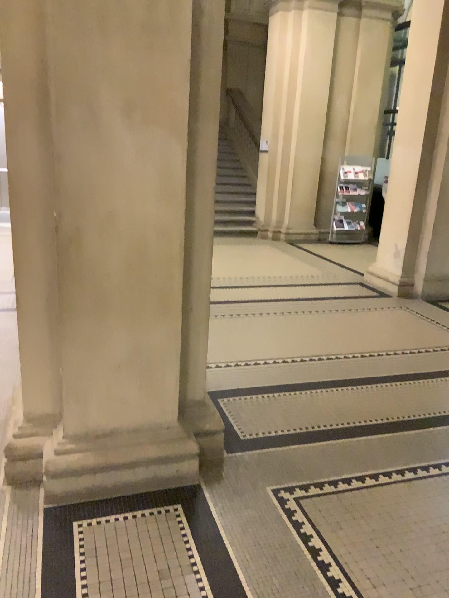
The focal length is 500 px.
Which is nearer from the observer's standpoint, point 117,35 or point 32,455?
point 117,35

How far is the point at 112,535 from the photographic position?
2.08 m

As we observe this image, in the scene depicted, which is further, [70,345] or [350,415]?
[350,415]

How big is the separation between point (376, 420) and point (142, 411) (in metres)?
1.58

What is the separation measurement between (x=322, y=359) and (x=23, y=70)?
2979mm

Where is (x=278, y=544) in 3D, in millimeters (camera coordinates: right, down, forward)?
(231, 1065, 2100)

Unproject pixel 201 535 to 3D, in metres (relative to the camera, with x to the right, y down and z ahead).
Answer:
(-0.10, 1.03, 2.12)

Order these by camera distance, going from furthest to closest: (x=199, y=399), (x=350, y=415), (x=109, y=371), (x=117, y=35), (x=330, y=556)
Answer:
(x=350, y=415) > (x=199, y=399) > (x=109, y=371) > (x=330, y=556) > (x=117, y=35)

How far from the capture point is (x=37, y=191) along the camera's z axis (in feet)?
6.98

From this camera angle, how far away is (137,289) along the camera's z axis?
2201 mm

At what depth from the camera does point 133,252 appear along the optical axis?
2.15m

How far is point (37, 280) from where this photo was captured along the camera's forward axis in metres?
2.23

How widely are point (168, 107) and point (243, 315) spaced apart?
3137 mm

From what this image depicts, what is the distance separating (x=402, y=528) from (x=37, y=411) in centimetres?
177

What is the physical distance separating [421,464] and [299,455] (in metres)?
0.66

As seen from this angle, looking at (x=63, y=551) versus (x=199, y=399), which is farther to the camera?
(x=199, y=399)

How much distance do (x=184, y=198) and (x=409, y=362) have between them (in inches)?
104

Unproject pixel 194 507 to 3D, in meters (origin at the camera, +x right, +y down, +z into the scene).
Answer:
(-0.13, 0.98, 2.27)

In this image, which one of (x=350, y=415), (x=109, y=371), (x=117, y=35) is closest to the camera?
(x=117, y=35)

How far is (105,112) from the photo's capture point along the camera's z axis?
1970 millimetres

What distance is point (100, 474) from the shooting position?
2.31 meters

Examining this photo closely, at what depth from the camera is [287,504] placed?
2334 millimetres

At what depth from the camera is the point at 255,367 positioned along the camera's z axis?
12.6 feet
